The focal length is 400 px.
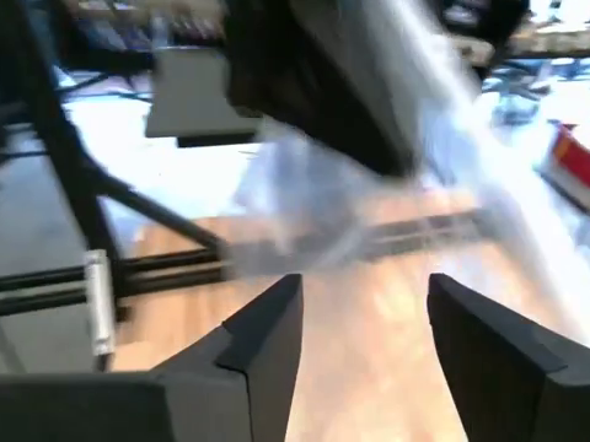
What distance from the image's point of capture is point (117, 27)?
136mm

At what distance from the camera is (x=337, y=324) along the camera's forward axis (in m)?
0.626

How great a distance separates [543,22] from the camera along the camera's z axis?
201.2cm

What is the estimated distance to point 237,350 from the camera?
66 mm

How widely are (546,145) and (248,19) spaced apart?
3.251 metres

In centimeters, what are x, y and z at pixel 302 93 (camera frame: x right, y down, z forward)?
(0.3, -3.9, 12.4)

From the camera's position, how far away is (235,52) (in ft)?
0.424

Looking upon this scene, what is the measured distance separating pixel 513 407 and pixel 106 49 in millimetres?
151

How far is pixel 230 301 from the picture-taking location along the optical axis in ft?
2.191

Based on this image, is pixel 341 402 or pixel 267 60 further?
pixel 341 402

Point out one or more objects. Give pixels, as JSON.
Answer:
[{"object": "bag", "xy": [428, 161]}]

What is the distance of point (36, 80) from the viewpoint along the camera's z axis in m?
0.464

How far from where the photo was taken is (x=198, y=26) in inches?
5.39

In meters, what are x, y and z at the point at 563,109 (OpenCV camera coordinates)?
(2.306, -0.957, 3.191)

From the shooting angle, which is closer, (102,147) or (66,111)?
(66,111)

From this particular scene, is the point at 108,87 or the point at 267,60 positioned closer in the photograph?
the point at 267,60

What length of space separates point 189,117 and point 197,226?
1.250 ft

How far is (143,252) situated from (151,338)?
19.4cm
